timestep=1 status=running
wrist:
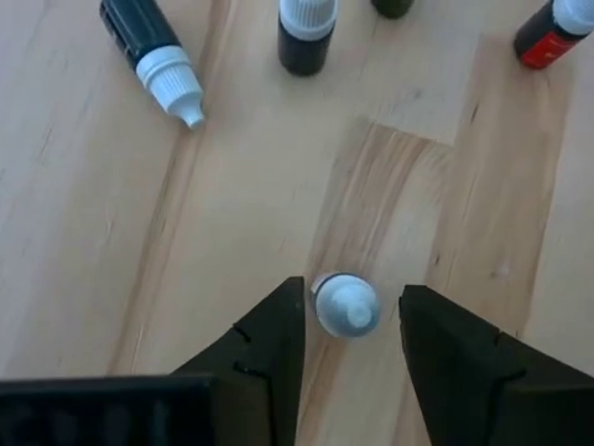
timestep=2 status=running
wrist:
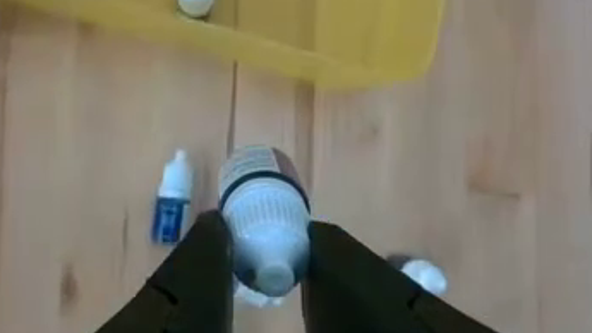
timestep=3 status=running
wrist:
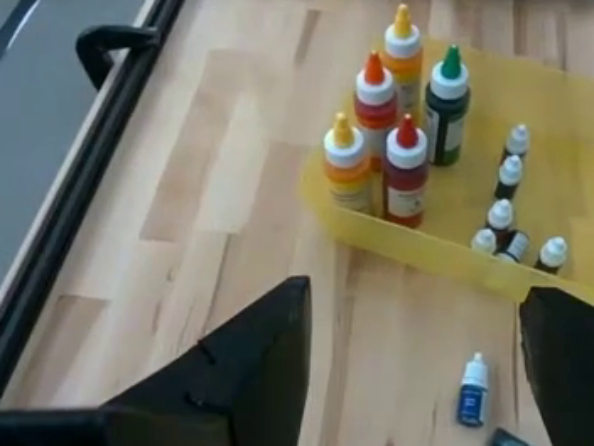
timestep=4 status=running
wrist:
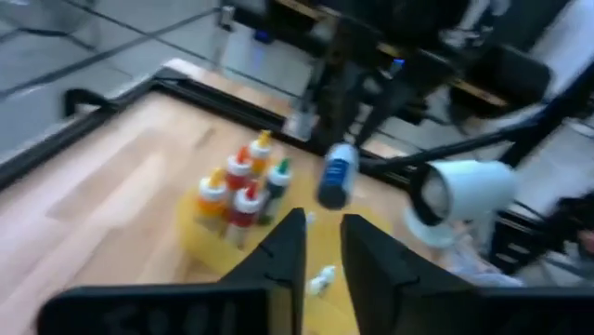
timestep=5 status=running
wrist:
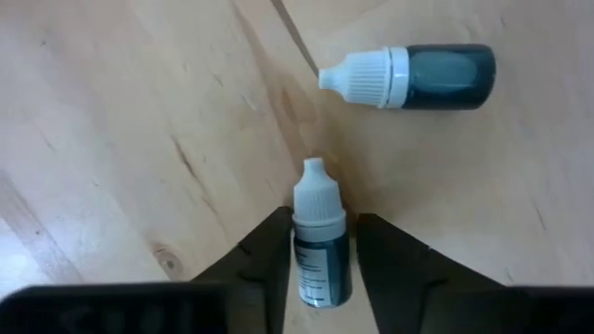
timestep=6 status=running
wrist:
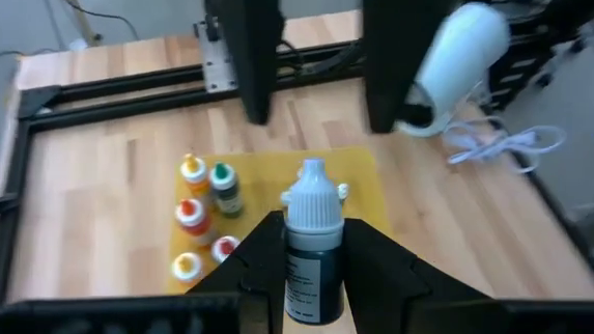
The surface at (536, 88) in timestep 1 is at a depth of 15.6 cm.
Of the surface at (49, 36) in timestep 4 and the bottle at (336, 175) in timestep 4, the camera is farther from the surface at (49, 36) in timestep 4.
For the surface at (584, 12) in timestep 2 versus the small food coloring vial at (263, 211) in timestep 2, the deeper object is the surface at (584, 12) in timestep 2.
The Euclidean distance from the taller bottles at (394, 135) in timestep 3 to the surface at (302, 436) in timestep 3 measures 21.2 cm.
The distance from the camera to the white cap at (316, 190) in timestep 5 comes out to 9.5 cm.
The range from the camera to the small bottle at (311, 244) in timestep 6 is 9.1 cm.
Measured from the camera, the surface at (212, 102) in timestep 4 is 63.1 cm away.
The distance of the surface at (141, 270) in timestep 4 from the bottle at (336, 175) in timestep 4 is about 28.9 cm.
